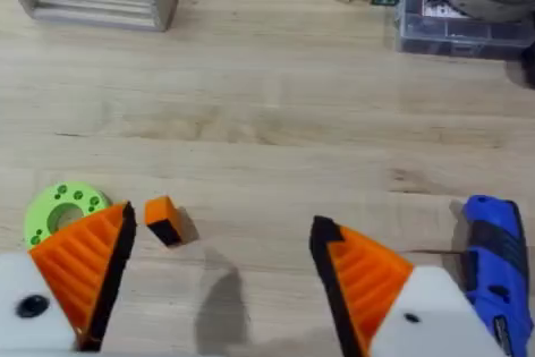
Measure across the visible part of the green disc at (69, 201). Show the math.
Physical span ≈ 8.0 cm
Edge pixels: (24, 226), (95, 188)
Span in the image = sqrt((95 - 24)^2 + (226 - 188)^2) = 81 px
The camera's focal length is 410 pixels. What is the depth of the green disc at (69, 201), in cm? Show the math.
Distance from the camera = focal length * physical span / span in the image = 410 * 8.0 / 81 = 40.5 cm
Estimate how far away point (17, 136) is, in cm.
47.8
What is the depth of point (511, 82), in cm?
44.5
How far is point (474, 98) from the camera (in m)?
0.443
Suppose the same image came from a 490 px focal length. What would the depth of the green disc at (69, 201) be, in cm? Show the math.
Distance from the camera = focal length * physical span / span in the image = 490 * 8.0 / 81 = 48.4 cm
